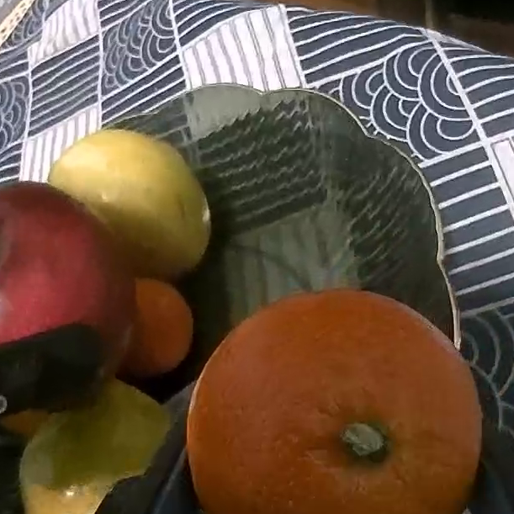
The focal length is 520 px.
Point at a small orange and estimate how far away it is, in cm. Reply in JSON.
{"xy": [165, 330], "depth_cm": 20.8}
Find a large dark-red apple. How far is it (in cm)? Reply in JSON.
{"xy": [29, 265], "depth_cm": 13.4}
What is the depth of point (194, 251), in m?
0.227
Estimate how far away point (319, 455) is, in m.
0.088
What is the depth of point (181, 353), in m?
0.216
